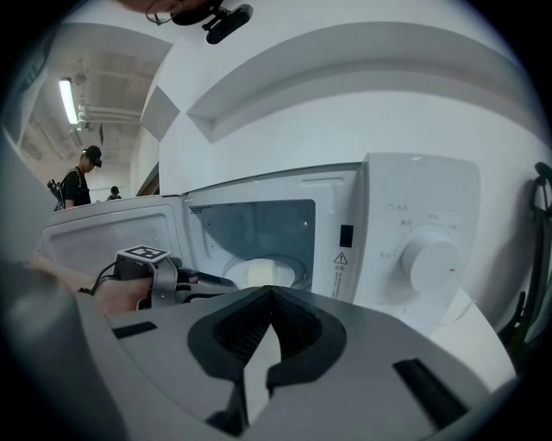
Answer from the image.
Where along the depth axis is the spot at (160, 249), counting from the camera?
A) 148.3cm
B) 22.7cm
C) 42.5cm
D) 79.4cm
B)
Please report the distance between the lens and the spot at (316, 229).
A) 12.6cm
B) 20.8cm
A)
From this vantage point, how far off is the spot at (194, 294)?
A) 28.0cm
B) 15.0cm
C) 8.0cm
B)
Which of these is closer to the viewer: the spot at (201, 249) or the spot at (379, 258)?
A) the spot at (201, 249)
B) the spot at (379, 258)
B)
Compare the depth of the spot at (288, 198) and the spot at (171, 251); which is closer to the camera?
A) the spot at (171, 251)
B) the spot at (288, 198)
B)
